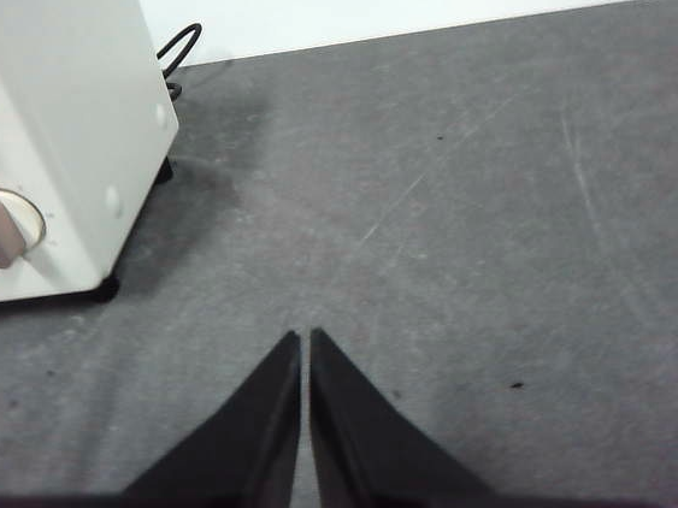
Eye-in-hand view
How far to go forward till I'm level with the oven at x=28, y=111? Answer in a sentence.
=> In the gripper's forward direction, the gap from the tips to the oven at x=28, y=111 measures 14.4 centimetres.
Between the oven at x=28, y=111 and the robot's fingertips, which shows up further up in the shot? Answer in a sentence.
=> The oven at x=28, y=111 is further up in the shot.
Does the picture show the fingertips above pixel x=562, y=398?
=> Yes.
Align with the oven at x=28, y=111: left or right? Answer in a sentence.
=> To bring the tool in line with the oven at x=28, y=111, nudge it left.
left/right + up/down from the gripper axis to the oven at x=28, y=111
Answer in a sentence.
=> The alignment correction needed for the oven at x=28, y=111 in the tool frame is 12.5 centimetres to the left and 2.8 centimetres up.
